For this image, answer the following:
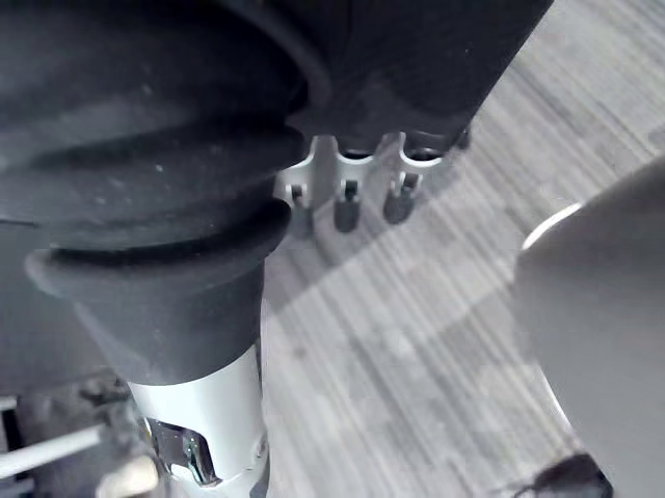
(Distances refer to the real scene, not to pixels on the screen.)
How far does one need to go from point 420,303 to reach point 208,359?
552mm

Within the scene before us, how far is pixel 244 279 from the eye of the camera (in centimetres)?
6.8

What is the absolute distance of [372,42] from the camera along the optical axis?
0.198 ft

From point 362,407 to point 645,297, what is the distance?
588 mm

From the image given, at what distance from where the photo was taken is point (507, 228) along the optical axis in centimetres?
51.0

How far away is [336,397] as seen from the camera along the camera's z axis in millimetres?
674

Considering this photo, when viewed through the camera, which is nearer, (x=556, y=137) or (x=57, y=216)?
(x=57, y=216)

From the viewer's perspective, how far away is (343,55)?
61mm

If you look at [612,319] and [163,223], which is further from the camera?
[612,319]

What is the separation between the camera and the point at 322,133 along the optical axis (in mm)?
84

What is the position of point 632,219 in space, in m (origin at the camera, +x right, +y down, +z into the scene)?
(0.148, -0.021, 0.148)

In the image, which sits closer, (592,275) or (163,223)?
(163,223)

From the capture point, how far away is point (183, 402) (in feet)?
0.249

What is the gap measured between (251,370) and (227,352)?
0.014 m

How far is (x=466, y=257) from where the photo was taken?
54.2cm

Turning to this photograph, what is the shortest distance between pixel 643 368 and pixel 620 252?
0.174 ft

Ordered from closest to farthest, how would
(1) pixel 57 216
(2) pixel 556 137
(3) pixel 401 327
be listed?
(1) pixel 57 216
(2) pixel 556 137
(3) pixel 401 327

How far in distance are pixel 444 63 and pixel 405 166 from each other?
0.212 ft

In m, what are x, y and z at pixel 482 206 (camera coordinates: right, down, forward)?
(0.268, -0.094, 0.527)

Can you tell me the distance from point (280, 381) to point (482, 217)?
56.3 cm

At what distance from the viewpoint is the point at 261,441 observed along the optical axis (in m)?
0.100

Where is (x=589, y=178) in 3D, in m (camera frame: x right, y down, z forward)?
(0.392, -0.124, 0.457)

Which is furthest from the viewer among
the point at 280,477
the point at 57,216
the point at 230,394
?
the point at 280,477
